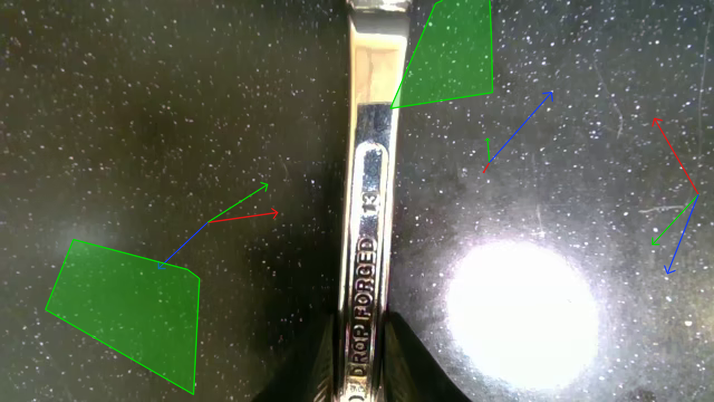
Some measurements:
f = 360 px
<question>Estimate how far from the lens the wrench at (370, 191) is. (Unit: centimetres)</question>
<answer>9.2</answer>
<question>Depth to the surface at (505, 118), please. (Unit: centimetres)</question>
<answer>9.8</answer>
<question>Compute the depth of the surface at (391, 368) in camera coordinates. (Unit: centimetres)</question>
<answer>7.2</answer>
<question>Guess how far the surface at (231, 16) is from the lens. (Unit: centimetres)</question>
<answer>9.6</answer>
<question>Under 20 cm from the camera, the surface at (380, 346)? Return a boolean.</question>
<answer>True</answer>
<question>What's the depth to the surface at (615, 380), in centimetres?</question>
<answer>9.9</answer>
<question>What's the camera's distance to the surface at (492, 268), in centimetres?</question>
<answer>9.9</answer>
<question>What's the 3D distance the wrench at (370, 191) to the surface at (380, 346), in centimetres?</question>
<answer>3.9</answer>
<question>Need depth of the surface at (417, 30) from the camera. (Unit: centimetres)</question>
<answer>9.8</answer>
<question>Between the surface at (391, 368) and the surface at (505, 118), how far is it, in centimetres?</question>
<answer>7.0</answer>
